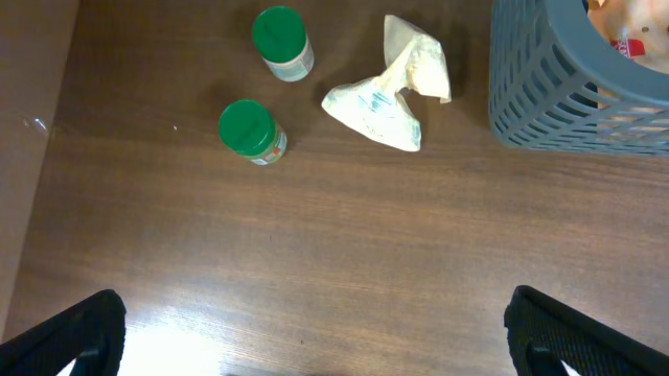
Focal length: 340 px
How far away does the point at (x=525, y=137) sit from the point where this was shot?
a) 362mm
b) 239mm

a

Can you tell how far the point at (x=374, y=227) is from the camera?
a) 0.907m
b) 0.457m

b

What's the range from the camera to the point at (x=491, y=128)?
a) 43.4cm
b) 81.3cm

a

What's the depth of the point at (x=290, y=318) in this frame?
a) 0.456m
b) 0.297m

a

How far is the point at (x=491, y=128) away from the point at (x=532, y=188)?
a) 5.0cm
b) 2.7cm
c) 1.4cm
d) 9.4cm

d

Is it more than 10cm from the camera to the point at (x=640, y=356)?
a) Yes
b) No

b

